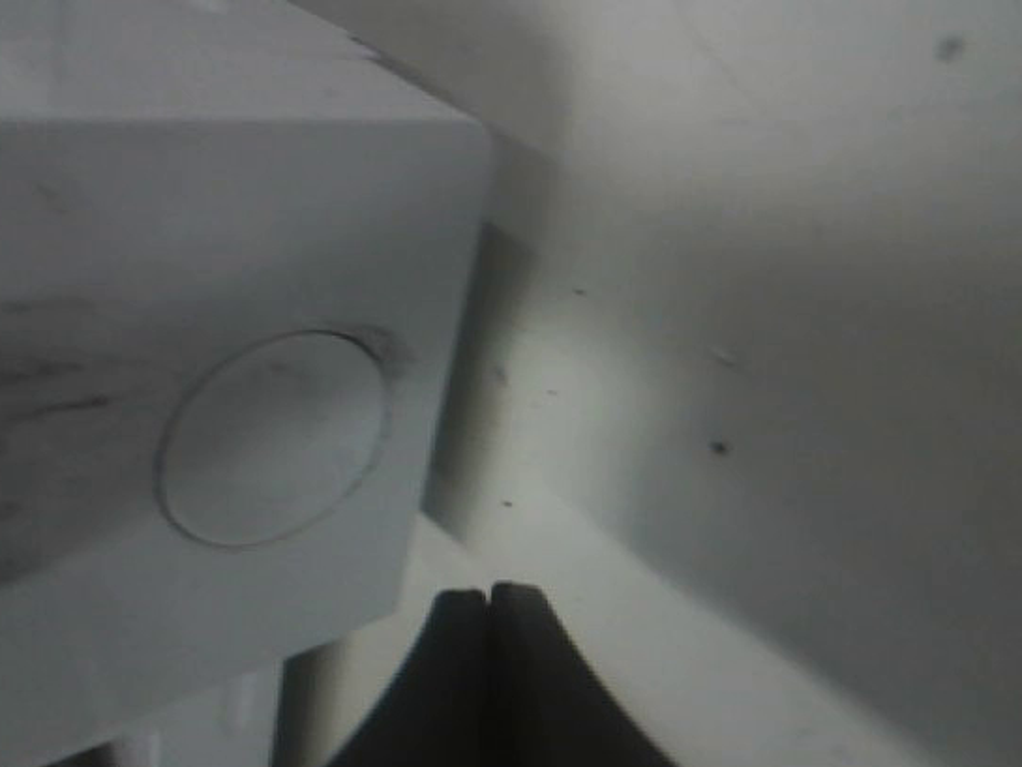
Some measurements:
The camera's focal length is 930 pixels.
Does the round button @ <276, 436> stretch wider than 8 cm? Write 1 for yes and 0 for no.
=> 0
